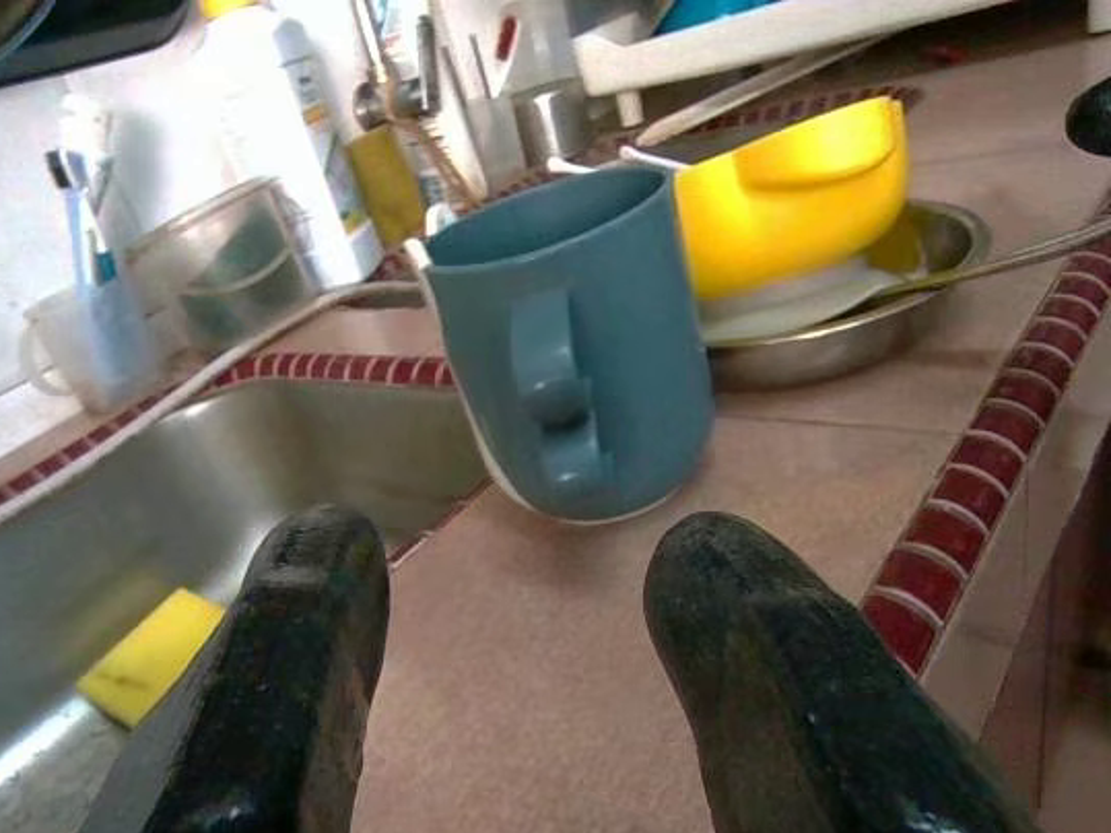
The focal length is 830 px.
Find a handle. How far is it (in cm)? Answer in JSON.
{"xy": [555, 392], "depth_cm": 20.8}
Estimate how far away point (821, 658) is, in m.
0.070
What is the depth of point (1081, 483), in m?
0.302
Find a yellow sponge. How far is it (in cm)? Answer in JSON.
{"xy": [128, 681], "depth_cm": 52.7}
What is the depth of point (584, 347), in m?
0.230
